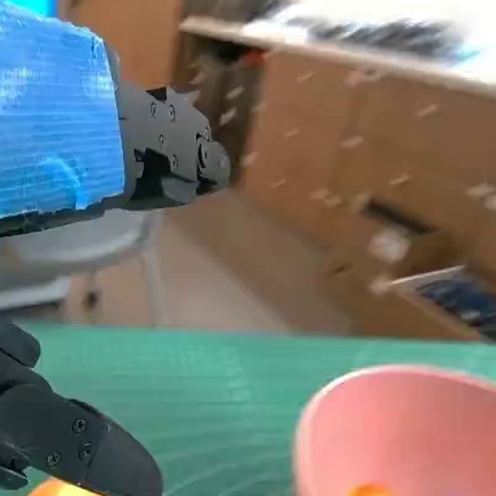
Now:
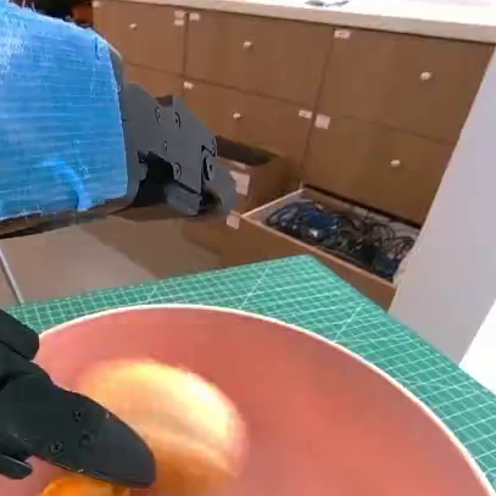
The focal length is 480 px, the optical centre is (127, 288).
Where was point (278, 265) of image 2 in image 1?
[487, 350]
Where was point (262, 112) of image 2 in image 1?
[430, 181]
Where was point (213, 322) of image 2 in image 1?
[484, 398]
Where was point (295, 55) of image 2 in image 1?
[481, 128]
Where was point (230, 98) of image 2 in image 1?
[396, 162]
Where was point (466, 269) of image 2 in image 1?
out of view
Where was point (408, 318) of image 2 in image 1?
out of view
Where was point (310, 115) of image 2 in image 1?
[488, 191]
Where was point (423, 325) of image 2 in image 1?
out of view
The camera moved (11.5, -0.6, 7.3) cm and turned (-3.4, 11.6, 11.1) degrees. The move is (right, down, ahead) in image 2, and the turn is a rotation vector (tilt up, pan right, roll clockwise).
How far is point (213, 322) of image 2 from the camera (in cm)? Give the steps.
Match in image 1: (484, 398)
Lens distortion: small
Without the rotation = (484, 398) rotated by (3.4, -11.6, -11.1) degrees = (359, 304)
Shift in x = 359 − 213 = 146 px
Pixels from centre = 359 − 127 = 232 px
Depth = (focal length × move right − pixels from centre × move ahead) ÷ shift = (480 × 11.5 − 232 × 7.3) ÷ 146 = (5520 − 1693.6) ÷ 146 = 3826.4 ÷ 146 = 26.2 cm
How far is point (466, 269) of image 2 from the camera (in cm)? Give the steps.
Match in image 1: out of view, so can't triangulate
Depth by eye ≈ 63.5 cm
